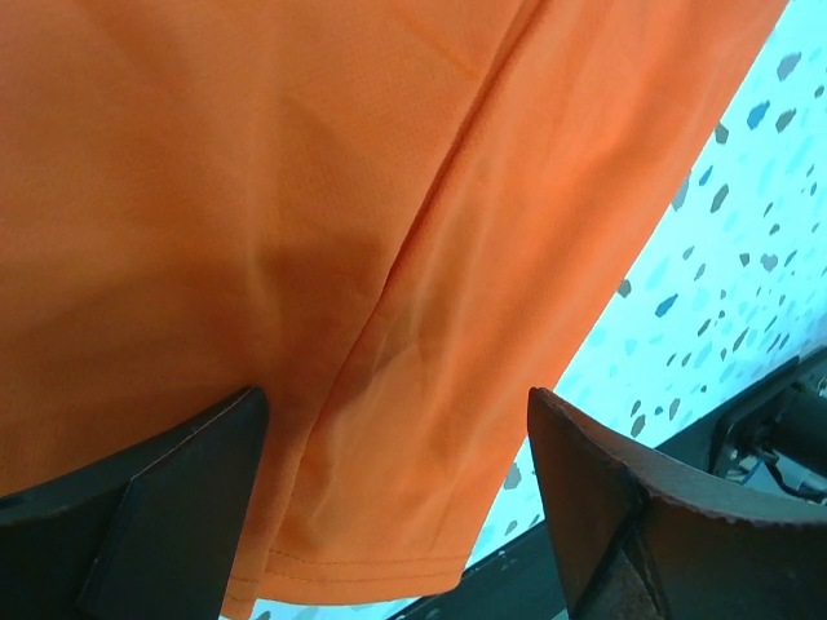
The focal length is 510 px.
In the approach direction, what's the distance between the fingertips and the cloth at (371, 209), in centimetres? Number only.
2.7
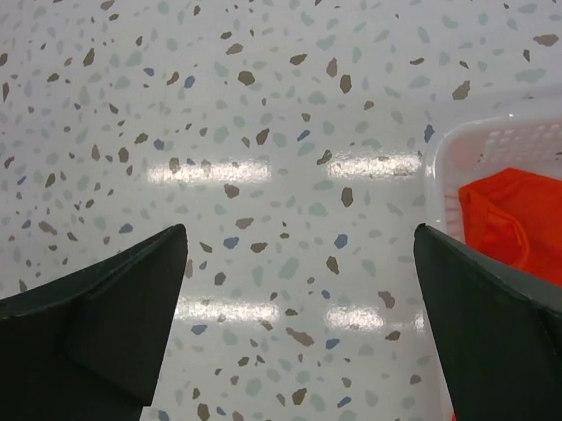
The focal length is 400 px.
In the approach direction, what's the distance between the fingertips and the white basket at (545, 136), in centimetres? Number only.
13.9
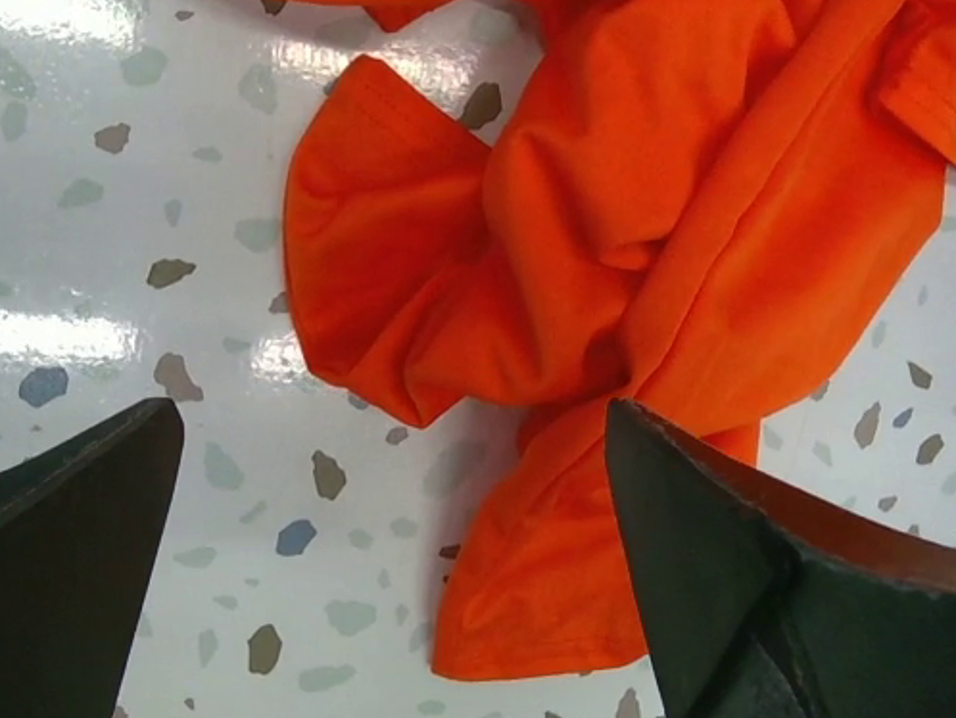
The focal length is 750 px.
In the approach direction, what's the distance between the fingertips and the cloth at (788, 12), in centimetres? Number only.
13.5
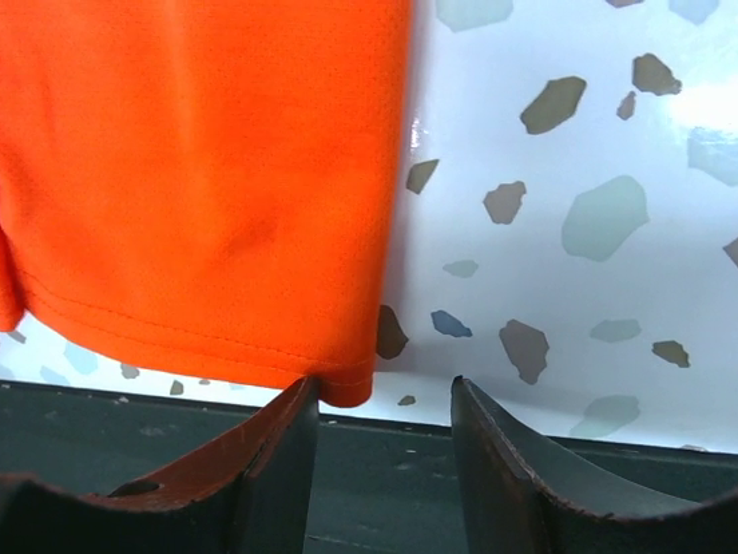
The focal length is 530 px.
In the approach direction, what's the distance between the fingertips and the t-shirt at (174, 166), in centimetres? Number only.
3.4
